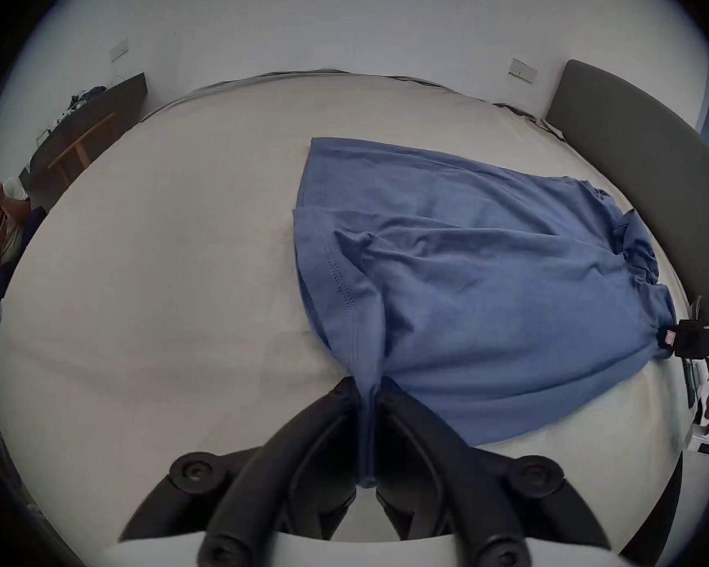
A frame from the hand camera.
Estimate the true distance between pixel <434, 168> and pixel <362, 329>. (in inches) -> Around 9.2 in.
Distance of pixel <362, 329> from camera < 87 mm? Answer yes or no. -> No.
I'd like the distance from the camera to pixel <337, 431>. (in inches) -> Around 2.8 in.
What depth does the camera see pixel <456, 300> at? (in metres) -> Around 0.148 m.
